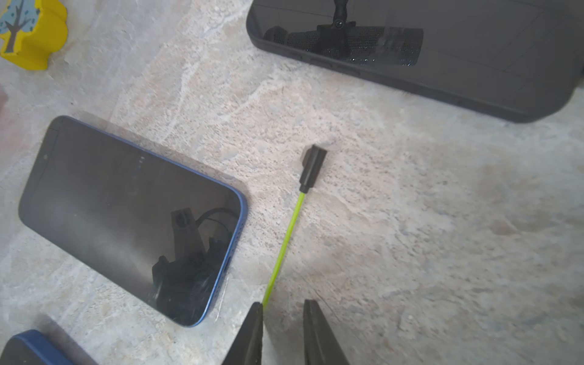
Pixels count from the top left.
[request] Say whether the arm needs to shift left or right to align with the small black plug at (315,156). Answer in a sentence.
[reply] From the hand's current position, the small black plug at (315,156) is to the right.
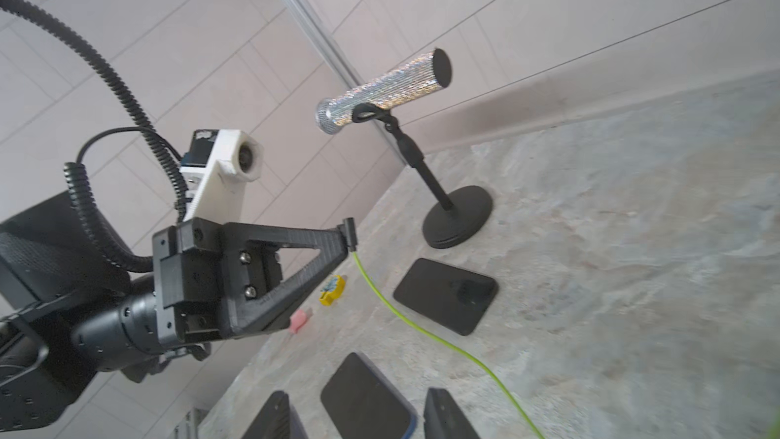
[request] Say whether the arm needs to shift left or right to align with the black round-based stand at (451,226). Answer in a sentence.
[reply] From the hand's current position, the black round-based stand at (451,226) is to the right.
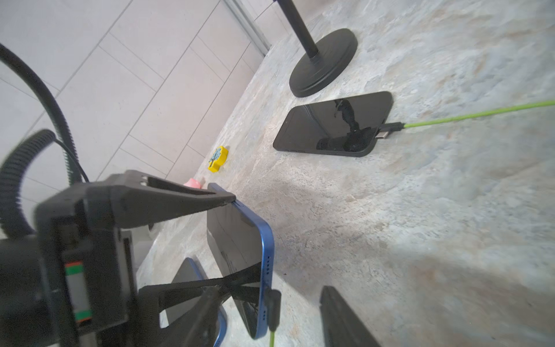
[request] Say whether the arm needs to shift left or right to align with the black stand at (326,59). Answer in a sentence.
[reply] From the hand's current position, the black stand at (326,59) is to the right.
